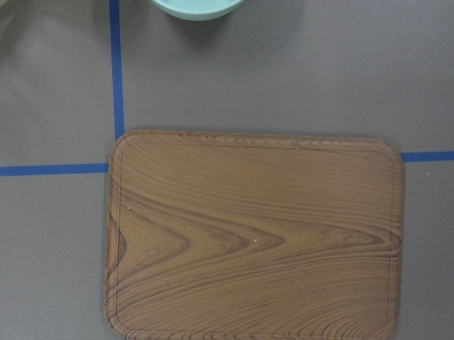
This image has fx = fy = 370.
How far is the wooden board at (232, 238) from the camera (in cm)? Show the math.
True size: about 30.3 cm
Edge pixels: (108, 234), (400, 244)
Apparent size = sqrt((400 - 108)^2 + (244 - 234)^2) = 292 px
Distance = focal length * true size / apparent size = 370 * 30.3 / 292 = 38.4 cm
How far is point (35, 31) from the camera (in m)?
0.39
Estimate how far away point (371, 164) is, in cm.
37.9
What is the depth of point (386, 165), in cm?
37.9
